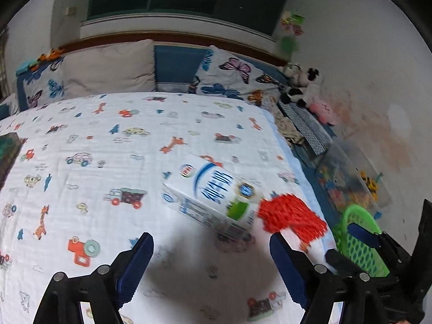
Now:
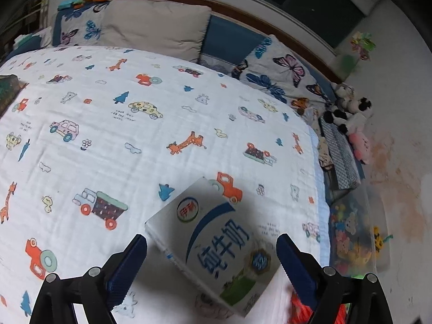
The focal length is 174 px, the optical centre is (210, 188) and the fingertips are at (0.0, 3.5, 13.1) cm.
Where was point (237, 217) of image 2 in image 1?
[220, 169]
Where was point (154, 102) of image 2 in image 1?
[140, 126]
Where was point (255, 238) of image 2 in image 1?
[237, 178]
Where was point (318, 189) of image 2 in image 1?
[283, 149]
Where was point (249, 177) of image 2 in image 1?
[224, 154]
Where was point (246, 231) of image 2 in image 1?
[229, 175]
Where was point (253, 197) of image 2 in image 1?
[231, 165]
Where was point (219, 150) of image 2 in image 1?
[197, 143]
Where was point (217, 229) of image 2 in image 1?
[209, 177]
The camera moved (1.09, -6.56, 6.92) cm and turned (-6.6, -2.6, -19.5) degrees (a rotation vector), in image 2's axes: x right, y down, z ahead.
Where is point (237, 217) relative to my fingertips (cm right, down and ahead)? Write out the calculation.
In image 1: (220, 169)
Lens distortion: small
Corrected for the turn = (220, 169) rotated by (6.6, 2.6, 19.5) degrees = (237, 155)
Parallax in y = 155 - 217 = -62 px
Pixels from centre = 155 - 188 = -33 px
Depth = (focal length * move down - pixels from centre * move ahead) / parallax = (174 * (-6.56) - (-33) * 6.92) / (-62) = (-1141.44 - (-228.36)) / (-62) = -913.08 / (-62) = 14.7 cm
Right of the camera = (x - centre x) * depth / focal length = (237 - 210) * 14.7 / 174 = 2.3 cm
Down from the camera = (y - centre y) * depth / focal length = (217 - 188) * 14.7 / 174 = 2.4 cm
From the fingertips = (right, down, depth) - fingertips = (2.3, 2.4, 14.7) - (0.0, 3.5, 13.1) = (2.3, -1.1, 1.6) cm
Would the fingertips close on that exact spot? no
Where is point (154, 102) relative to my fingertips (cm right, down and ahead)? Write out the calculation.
In image 1: (140, 126)
Lens distortion: noticeable, but triangulation still works here
Corrected for the turn = (140, 126) rotated by (6.6, 2.6, 19.5) degrees = (174, 84)
Parallax in x = 174 - 154 = 20 px
Pixels from centre = 174 - 210 = -36 px
Depth = (focal length * move right - pixels from centre * move ahead) / parallax = (174 * 1.09 - (-36) * 6.92) / 20 = (189.66 - (-249.12)) / 20 = 438.78 / 20 = 21.9 cm
Right of the camera: about -8.0 cm
Down from the camera: about -12.5 cm
From the fingertips = (right, down, depth) - fingertips = (-8.0, -12.5, 21.9) - (0.0, 3.5, 13.1) = (-8.0, -16.0, 8.8) cm
Would the fingertips close on that exact spot? no
